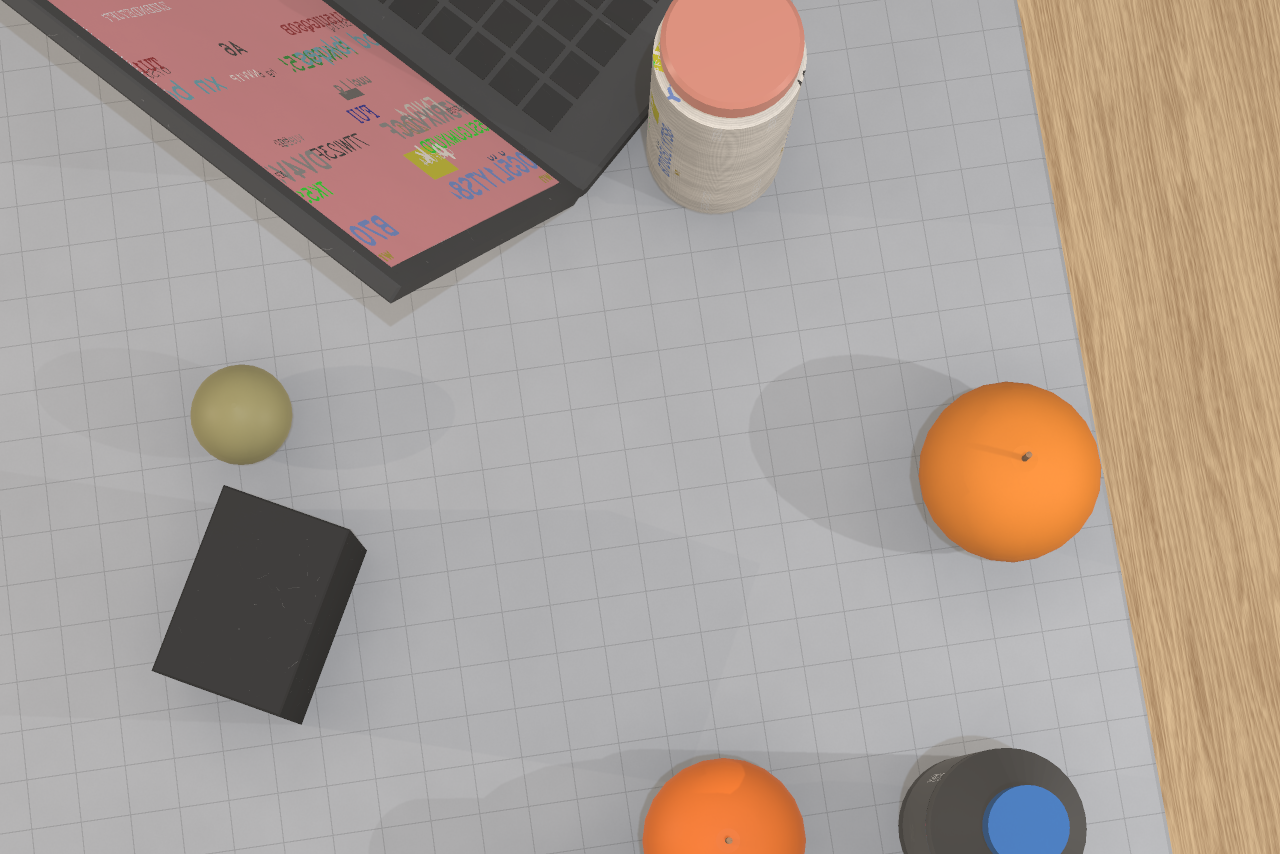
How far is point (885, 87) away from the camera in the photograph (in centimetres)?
104.6

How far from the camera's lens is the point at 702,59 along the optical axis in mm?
890

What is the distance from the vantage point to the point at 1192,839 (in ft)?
5.810

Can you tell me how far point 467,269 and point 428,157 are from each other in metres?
0.085

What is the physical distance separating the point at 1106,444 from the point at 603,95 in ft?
2.929

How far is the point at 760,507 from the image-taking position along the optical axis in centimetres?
101.3

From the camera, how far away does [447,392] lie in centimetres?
101.9

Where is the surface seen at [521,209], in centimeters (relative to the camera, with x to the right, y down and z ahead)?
(-4.9, -9.0, 96.8)

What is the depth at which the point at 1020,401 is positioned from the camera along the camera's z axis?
95.9 cm

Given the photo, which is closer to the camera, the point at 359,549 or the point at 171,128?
the point at 171,128

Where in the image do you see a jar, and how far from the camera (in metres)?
[723, 99], 0.887 metres

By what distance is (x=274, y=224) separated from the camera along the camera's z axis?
1030 millimetres

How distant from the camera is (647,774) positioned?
0.992m

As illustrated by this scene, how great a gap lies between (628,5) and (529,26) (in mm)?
45

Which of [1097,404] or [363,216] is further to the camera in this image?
[1097,404]

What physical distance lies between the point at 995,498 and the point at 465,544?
22.9 cm

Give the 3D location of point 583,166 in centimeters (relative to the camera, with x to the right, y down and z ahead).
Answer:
(-2.5, -11.5, 102.5)

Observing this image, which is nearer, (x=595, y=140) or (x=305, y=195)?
(x=305, y=195)
